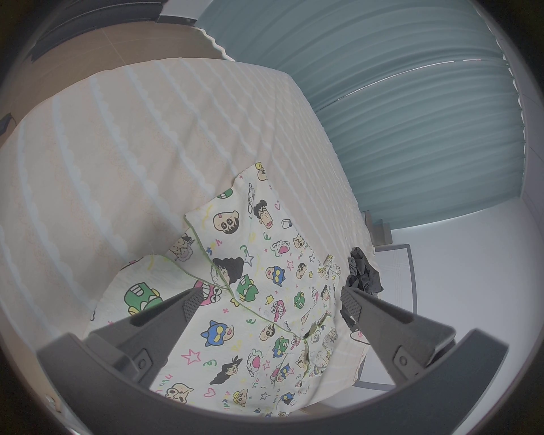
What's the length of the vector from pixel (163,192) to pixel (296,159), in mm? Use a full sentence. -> The segment joining pixel (163,192) and pixel (296,159) has a length of 433 mm.
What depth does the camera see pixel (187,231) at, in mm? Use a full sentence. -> Along the camera's viewing axis, pixel (187,231) is 192 mm out.
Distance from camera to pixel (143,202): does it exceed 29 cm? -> no
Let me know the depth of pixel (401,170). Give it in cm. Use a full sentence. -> The camera sees pixel (401,170) at a depth of 109.8 cm.
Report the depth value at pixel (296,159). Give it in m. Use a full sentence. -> Seen from the camera, pixel (296,159) lies at a depth of 0.495 m.
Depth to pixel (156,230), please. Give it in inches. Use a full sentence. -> Along the camera's viewing axis, pixel (156,230) is 6.4 in out.
